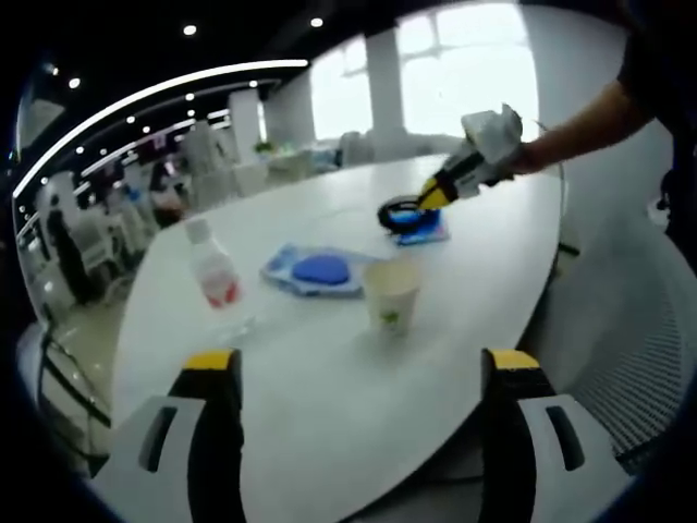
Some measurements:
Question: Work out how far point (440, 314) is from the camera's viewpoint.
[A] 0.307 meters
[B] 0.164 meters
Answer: [A]

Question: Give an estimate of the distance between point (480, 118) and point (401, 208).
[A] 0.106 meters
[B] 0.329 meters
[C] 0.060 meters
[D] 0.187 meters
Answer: [D]

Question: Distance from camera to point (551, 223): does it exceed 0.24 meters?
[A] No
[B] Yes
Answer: [B]

